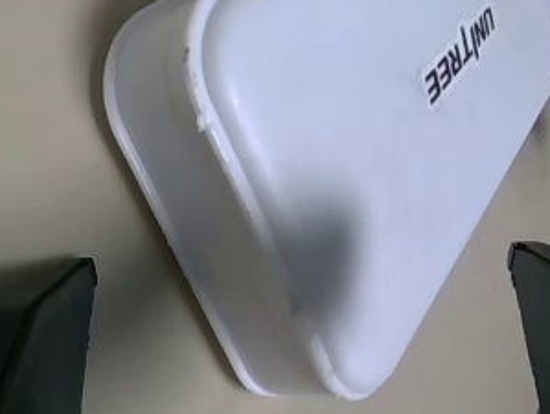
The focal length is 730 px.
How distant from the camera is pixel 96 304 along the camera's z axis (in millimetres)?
124

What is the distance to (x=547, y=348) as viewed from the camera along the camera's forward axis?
10.9 centimetres

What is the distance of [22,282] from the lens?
11.1 cm

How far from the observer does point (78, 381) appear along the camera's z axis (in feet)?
0.370

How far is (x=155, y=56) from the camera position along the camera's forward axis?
0.396ft

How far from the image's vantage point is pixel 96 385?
0.122 m

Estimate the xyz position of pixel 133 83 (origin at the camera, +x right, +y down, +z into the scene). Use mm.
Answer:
(-24, -21, 125)

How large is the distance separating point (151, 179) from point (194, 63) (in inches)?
1.03

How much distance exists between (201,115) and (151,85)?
0.037 ft

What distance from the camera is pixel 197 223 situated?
0.132 meters

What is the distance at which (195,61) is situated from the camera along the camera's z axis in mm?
116

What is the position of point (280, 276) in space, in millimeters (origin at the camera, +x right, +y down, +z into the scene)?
(1, 12, 129)

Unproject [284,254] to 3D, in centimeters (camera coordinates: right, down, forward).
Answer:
(0.2, 0.8, 12.8)

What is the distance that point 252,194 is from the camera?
12.4 cm
